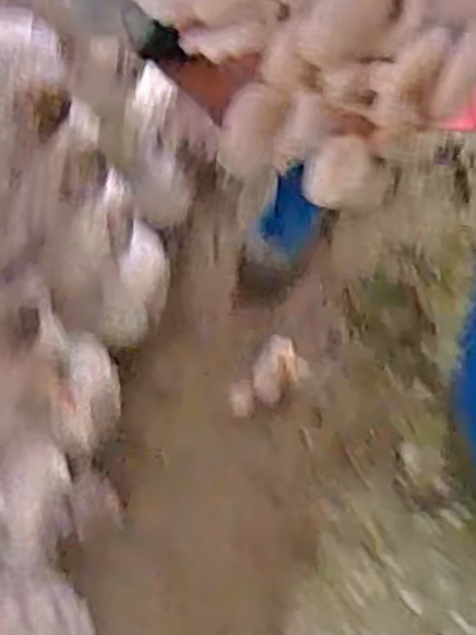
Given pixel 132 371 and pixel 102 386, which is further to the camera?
pixel 132 371

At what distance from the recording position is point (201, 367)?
1077 mm

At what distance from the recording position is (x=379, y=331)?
1.016 meters

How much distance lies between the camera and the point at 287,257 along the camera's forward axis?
113.1cm

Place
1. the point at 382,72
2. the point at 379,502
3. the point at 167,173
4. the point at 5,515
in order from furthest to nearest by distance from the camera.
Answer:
the point at 167,173 → the point at 379,502 → the point at 5,515 → the point at 382,72

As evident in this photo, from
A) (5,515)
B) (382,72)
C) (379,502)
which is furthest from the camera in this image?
(379,502)

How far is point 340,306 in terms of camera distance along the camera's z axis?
3.499 feet

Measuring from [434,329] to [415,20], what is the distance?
59.7 cm

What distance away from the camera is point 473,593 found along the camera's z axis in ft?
2.444

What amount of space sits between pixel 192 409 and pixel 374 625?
36.9 centimetres

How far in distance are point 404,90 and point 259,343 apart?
2.407 feet

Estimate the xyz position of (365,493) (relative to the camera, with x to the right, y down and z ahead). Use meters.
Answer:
(0.143, 0.197, 0.923)

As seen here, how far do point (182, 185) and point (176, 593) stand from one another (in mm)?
480

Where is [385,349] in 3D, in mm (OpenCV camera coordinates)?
(172, 37, 965)

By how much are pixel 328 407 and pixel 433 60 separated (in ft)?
2.253

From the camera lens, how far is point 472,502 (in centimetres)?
77.9

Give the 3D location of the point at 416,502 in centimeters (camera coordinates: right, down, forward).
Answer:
(17.7, 18.3, 81.2)

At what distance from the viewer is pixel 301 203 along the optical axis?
45.21 inches

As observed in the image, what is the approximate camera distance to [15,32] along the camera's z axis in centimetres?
68.8

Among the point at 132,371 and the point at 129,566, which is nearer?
the point at 129,566

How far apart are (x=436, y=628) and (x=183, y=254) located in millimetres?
622

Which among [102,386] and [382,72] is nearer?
[382,72]

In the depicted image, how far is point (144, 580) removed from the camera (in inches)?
37.24
